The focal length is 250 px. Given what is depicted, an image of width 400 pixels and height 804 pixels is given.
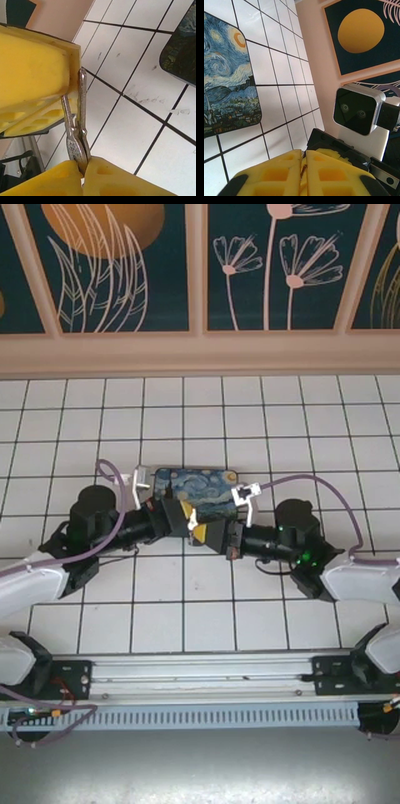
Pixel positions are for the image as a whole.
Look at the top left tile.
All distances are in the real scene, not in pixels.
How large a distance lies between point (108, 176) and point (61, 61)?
3.9 centimetres

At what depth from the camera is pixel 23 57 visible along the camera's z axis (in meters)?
0.08

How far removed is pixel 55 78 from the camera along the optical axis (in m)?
0.08

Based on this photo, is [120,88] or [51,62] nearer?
[51,62]

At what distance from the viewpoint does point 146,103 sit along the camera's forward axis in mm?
311

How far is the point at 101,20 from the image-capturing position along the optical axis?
1.720ft

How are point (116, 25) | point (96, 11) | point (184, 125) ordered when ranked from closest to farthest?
point (184, 125) → point (116, 25) → point (96, 11)

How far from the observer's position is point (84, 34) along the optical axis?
573 millimetres

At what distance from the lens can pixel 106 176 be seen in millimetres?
78

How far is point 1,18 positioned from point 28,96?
87 millimetres

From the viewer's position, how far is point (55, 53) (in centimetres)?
8.2

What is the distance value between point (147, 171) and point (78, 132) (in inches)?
7.61

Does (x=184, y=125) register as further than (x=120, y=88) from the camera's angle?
No

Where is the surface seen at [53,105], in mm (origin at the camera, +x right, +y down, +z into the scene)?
(-17, 3, 93)

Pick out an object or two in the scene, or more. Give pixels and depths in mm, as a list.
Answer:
- nail clipper [76,130]: 96 mm

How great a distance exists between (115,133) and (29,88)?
0.876ft

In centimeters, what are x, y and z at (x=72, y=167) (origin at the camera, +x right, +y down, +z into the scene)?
(-0.9, 2.3, 8.4)

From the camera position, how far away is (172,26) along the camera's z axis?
32.4cm
